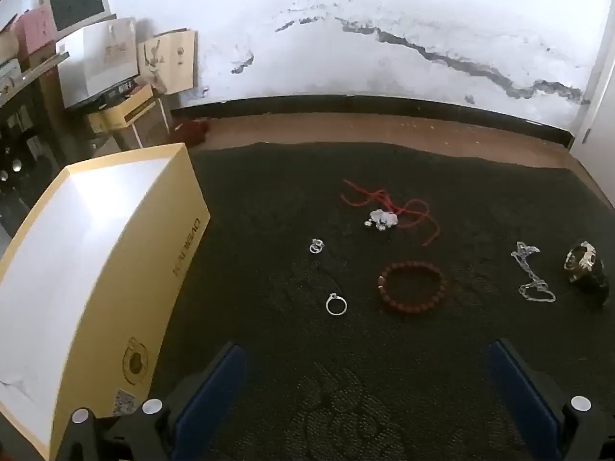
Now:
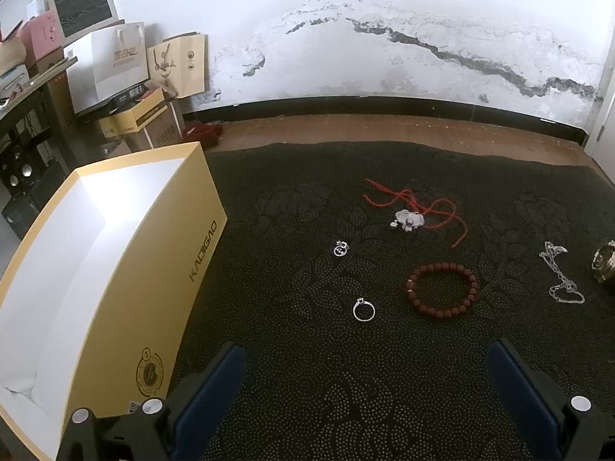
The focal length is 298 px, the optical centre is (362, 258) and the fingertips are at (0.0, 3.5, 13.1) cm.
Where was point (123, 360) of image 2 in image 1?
[111, 351]
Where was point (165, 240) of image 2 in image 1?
[150, 236]
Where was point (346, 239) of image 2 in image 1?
[322, 237]
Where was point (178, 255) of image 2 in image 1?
[163, 251]
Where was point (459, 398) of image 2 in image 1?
[427, 390]
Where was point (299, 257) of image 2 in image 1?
[277, 254]
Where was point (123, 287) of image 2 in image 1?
[111, 283]
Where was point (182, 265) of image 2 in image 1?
[166, 260]
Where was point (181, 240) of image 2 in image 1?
[166, 237]
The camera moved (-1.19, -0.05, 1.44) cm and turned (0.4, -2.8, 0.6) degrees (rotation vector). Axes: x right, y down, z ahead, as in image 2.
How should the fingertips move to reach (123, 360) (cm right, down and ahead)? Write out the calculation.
Same point in image 1: (111, 351)
Lens distortion: too large to triangulate
Depth by eye ≈ 14.6 cm
Right of the camera ≈ -16.4 cm
Down from the camera ≈ 7.0 cm
Offset = (right, down, depth) - fingertips = (-16.4, 7.0, 14.6) - (0.0, 3.5, 13.1) = (-16.4, 3.5, 1.5) cm
Between the fingers? no
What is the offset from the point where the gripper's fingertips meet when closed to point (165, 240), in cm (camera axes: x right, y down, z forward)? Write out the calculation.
Same point in image 1: (150, 236)
Lens distortion: too large to triangulate
Depth by eye ≈ 20.6 cm
Right of the camera ≈ -16.3 cm
Down from the camera ≈ -1.5 cm
Offset = (right, down, depth) - fingertips = (-16.3, -1.5, 20.6) - (0.0, 3.5, 13.1) = (-16.3, -5.0, 7.5) cm
Between the fingers? no
